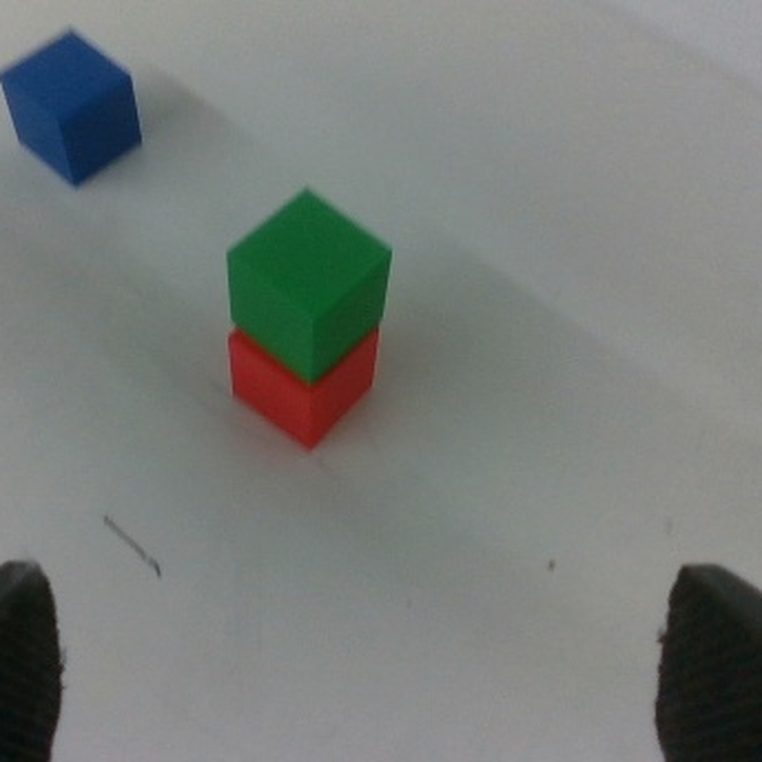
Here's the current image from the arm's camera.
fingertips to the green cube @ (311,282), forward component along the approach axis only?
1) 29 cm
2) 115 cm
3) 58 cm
1) 29 cm
